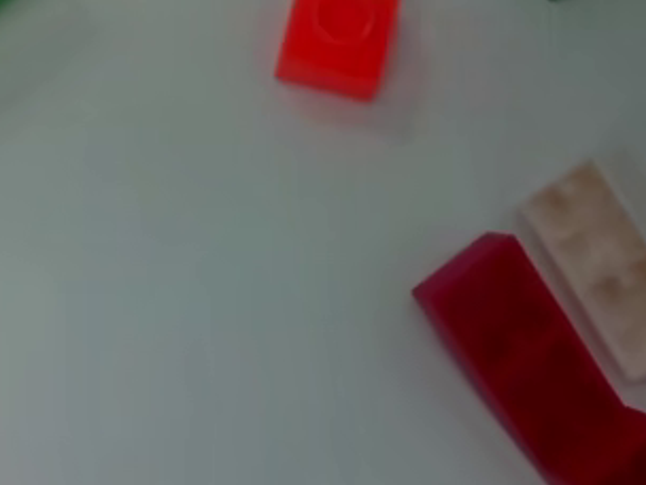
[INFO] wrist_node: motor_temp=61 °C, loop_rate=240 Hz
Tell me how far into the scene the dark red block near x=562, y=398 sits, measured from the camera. 7.5 in
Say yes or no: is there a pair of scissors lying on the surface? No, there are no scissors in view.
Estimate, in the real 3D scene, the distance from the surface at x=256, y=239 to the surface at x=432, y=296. 1.1 in
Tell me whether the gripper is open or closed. I can't tell, because the gripper's fingers aren't clearly visible in the photo.
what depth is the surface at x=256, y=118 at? 7.9 in
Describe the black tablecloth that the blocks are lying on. The surface is pale grey, not black.
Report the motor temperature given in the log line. The motor temperature is 61 °C.
